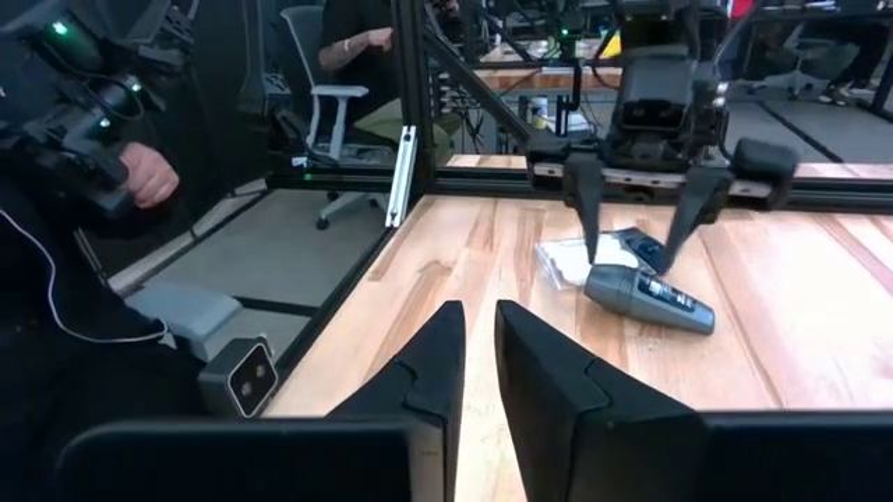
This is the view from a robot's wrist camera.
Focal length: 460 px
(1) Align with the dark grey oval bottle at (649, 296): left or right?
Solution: right
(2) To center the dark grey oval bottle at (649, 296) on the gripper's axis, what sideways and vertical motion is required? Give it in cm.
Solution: The gripper should go 16.5 centimeters to the right and 12.0 centimeters down.
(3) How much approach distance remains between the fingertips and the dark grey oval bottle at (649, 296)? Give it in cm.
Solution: That'd be 25.4 centimeters.
